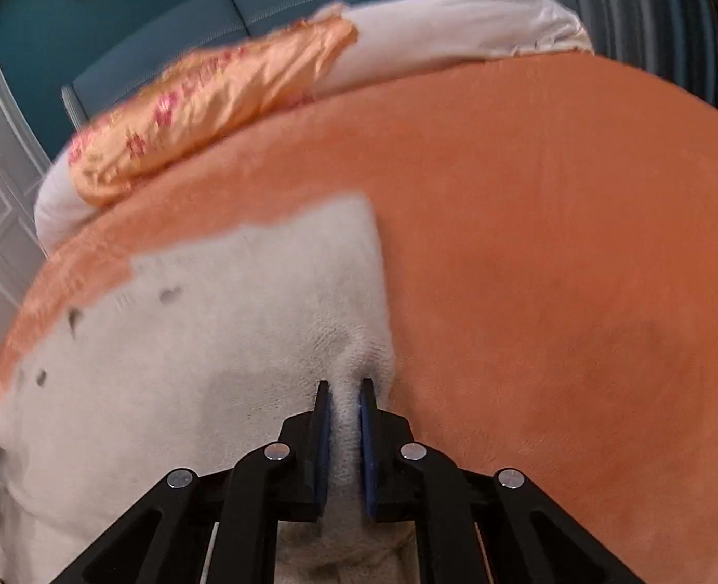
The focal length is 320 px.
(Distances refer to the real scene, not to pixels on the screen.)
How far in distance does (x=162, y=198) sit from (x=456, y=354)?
0.502m

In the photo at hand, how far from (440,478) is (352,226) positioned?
0.148 metres

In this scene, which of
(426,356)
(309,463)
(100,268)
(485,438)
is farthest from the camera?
(100,268)

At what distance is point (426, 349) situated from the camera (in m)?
0.135

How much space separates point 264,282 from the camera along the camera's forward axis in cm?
17.3

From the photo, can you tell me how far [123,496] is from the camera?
0.106 metres

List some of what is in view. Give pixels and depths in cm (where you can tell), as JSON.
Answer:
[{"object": "cover", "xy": [580, 281], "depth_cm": 13.2}, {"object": "teal headboard", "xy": [164, 26]}]

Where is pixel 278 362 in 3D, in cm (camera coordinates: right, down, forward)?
(-3.7, 3.2, 14.0)

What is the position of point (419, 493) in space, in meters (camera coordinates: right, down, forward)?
(0.015, 0.048, 0.066)

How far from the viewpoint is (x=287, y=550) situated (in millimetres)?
83

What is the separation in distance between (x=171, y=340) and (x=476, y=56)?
28.46 inches

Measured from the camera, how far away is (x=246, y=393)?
13.4cm

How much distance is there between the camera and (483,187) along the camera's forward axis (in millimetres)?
201

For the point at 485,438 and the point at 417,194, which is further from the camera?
the point at 417,194

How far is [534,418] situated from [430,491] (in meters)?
0.062

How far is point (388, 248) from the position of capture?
18.6 cm

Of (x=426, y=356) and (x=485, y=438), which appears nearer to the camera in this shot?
(x=485, y=438)

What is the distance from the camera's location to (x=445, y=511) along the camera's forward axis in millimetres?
55
